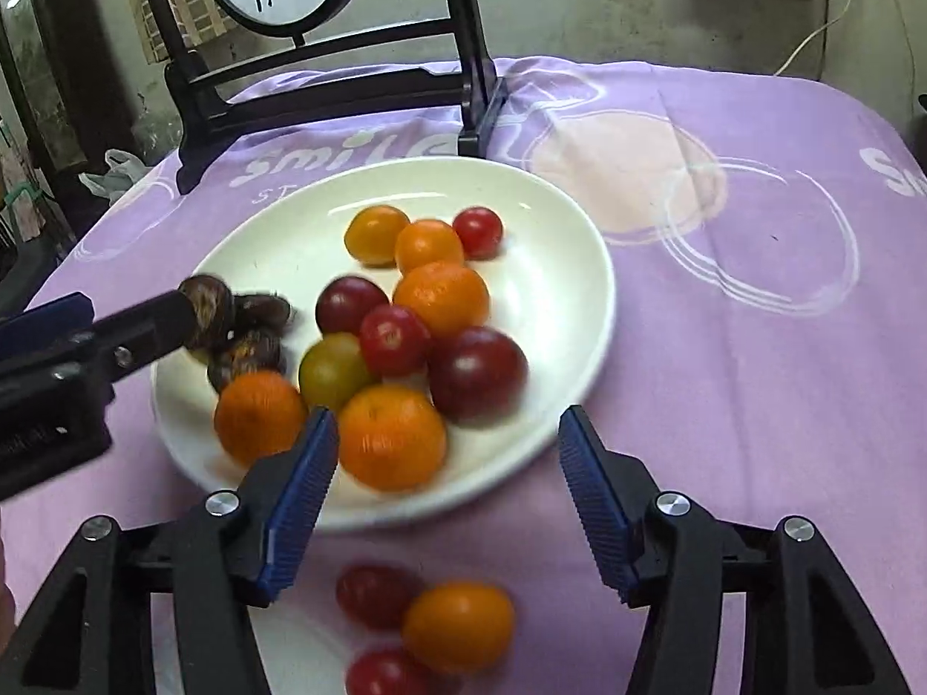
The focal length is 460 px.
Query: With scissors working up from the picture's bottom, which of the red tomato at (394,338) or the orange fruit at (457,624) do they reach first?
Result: The orange fruit
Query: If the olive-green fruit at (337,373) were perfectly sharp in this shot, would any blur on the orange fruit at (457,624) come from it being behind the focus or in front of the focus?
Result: In front of the focus
